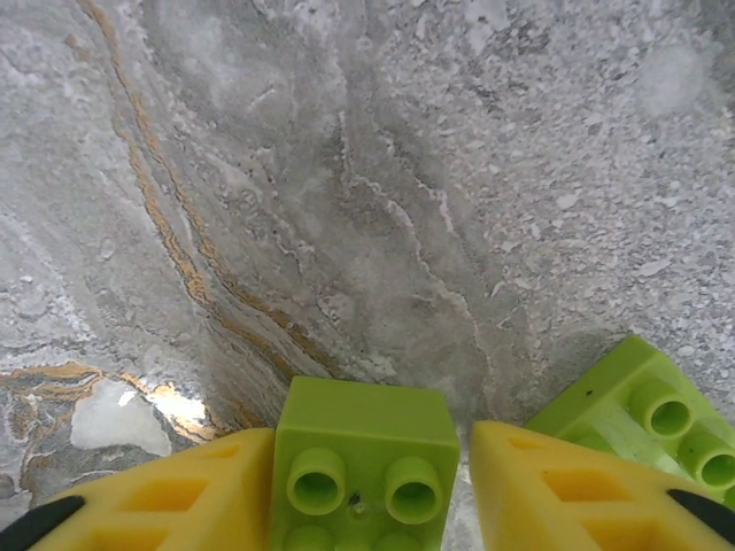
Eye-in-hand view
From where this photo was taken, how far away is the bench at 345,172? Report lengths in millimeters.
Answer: approx. 83 millimeters
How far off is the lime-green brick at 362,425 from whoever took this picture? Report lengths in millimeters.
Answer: approx. 77 millimeters
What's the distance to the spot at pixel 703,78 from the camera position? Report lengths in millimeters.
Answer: approx. 80 millimeters
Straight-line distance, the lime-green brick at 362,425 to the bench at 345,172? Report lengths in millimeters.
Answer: approx. 45 millimeters
